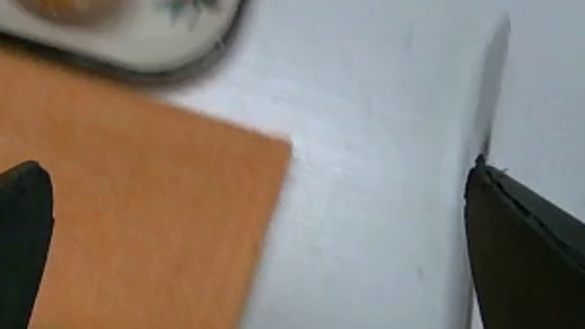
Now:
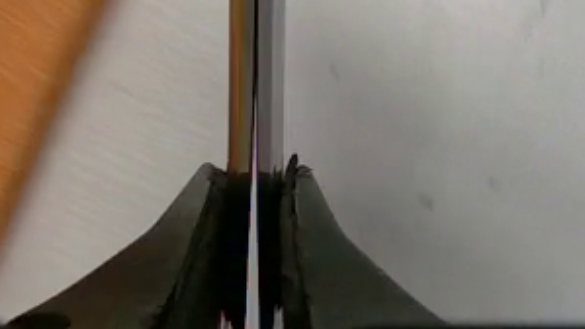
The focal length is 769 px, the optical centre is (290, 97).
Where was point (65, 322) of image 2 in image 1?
on the gripper
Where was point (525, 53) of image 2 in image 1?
hidden
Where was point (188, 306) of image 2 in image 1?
on the gripper
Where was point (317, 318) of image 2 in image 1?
on the gripper
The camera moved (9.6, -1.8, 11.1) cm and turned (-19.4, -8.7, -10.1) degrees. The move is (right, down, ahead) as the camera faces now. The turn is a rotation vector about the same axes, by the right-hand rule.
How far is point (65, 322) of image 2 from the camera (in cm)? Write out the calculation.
Same point in image 1: it moves with the camera, so can't triangulate
Estimated depth ≈ 7.4 cm
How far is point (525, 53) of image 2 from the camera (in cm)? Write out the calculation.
Same point in image 1: hidden, so can't triangulate
Estimated depth ≈ 23.7 cm
